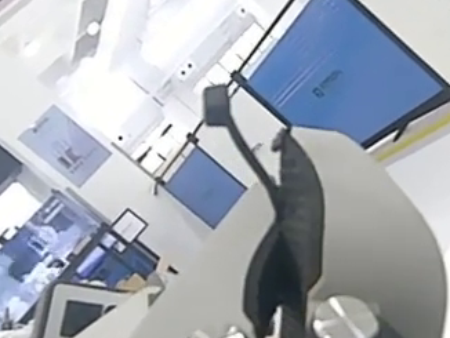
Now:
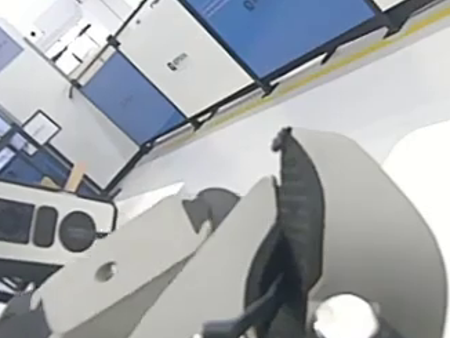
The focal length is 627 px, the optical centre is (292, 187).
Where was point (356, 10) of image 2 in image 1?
[424, 86]
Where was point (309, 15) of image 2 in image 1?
[377, 96]
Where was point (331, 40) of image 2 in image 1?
[402, 117]
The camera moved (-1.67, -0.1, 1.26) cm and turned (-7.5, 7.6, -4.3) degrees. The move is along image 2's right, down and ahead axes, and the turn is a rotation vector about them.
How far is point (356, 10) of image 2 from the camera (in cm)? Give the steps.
Match in image 1: (424, 86)
Lens distortion: small
Corrected for the turn = (424, 86) rotated by (7.5, -7.6, 4.3) degrees = (352, 10)
Shift in x = 352 − 356 = -4 px, too small to triangulate
Estimated depth ≈ 334.1 cm
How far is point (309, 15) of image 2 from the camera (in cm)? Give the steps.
Match in image 1: (377, 96)
Lens distortion: small
Corrected for the turn = (377, 96) rotated by (7.5, -7.6, 4.3) degrees = (304, 15)
Shift in x = 304 − 309 = -5 px, too small to triangulate
Estimated depth ≈ 353.5 cm
